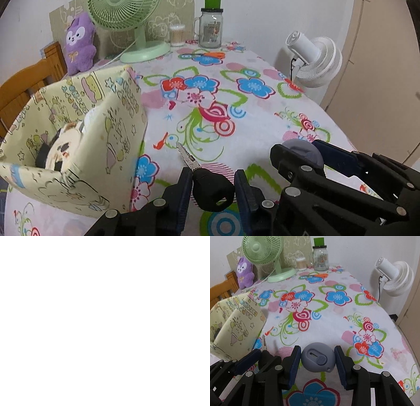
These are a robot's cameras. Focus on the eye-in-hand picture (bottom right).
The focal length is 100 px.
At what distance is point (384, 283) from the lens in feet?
1.74

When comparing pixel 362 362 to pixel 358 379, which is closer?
pixel 358 379

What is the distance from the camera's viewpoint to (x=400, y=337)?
0.17 m

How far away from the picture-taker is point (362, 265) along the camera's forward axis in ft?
1.95

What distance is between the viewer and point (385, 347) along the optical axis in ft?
0.55

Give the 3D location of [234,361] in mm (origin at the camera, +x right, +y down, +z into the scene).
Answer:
(-111, 55, 97)

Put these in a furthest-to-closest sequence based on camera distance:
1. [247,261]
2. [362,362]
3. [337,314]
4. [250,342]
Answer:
[247,261], [337,314], [250,342], [362,362]

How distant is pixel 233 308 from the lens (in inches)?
9.06

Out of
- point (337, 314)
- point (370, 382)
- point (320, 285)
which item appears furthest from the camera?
point (320, 285)

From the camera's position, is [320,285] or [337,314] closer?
[337,314]

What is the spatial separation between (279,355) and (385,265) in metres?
0.69

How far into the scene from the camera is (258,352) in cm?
13.1

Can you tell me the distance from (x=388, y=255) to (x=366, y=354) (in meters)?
0.83

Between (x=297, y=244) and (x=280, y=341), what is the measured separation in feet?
1.88

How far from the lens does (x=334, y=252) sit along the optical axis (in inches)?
20.73

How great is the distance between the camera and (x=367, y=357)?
16.2 cm

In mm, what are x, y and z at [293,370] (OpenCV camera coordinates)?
(-19, 43, 79)

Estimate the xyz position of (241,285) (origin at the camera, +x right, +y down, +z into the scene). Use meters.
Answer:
(-0.471, -0.229, 0.486)

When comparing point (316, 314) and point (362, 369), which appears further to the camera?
point (316, 314)

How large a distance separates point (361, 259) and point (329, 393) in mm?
765

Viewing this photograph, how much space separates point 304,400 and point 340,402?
0.189 ft

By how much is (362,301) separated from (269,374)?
29.7cm

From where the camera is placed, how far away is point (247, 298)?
0.18m
